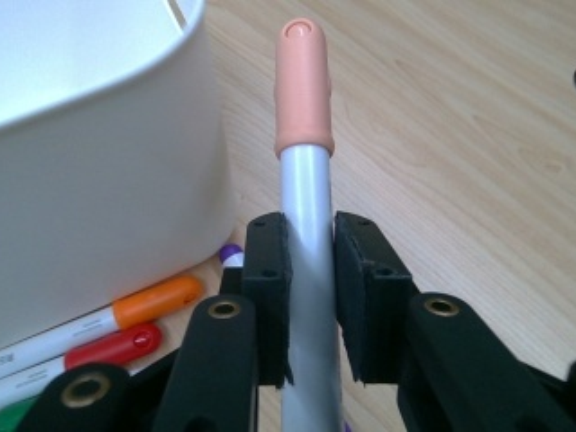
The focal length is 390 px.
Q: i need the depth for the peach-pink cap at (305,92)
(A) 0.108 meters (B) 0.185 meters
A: (A) 0.108 meters
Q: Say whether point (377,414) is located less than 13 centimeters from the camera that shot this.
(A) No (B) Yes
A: (A) No
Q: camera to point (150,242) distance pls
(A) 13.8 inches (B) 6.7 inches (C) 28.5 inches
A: (B) 6.7 inches
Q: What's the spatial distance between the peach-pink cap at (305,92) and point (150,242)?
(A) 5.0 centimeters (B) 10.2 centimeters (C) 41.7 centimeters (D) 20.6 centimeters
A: (B) 10.2 centimeters
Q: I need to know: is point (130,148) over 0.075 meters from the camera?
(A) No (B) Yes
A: (B) Yes
